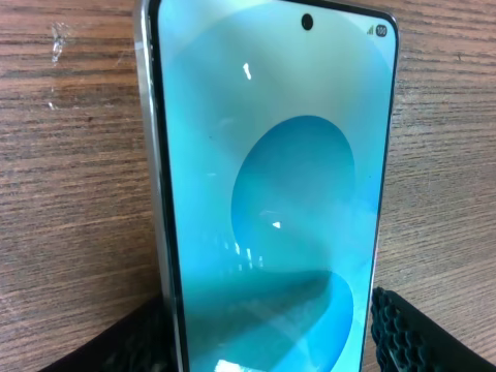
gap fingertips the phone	0.063 m
